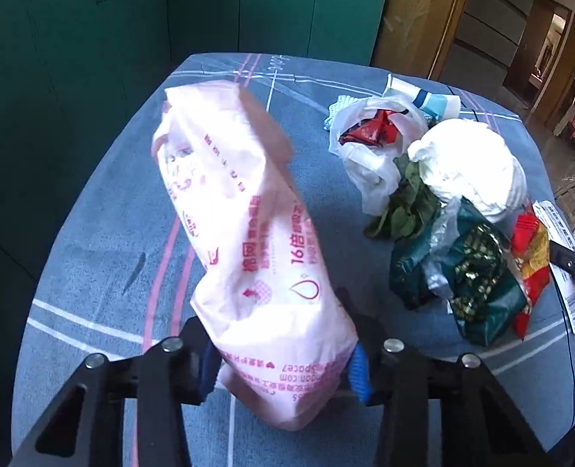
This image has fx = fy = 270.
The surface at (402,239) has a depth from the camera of 6 inches.
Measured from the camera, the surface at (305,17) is 47 inches away.
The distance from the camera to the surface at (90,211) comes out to 6 inches.
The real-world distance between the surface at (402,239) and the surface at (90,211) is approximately 8 inches.
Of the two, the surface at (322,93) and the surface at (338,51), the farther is the surface at (338,51).
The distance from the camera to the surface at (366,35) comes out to 51 inches.
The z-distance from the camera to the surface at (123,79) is 32 inches.
